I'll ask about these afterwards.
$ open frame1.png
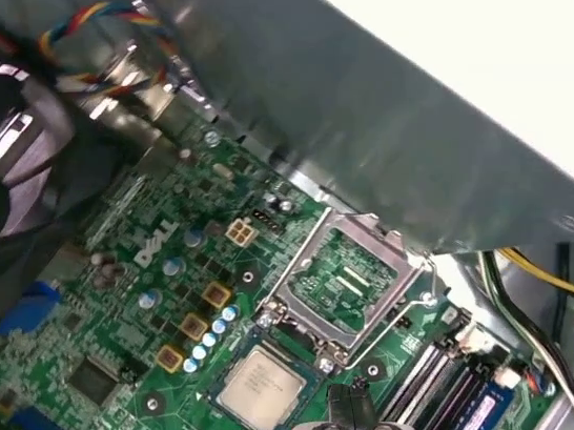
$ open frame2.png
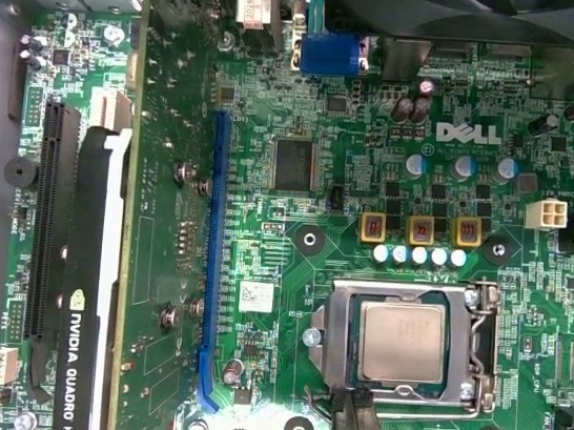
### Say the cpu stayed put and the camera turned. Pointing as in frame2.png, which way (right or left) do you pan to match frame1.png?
right

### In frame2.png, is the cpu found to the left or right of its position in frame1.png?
right

